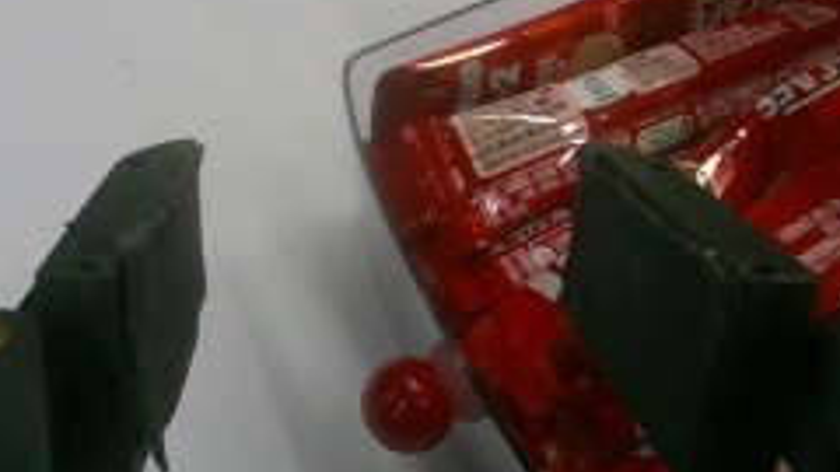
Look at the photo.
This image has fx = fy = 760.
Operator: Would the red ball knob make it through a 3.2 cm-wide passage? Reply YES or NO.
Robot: YES.
